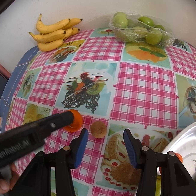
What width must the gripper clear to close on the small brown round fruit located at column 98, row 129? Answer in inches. 1.0 in
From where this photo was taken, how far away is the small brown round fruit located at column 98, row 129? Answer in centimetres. 13.1 cm
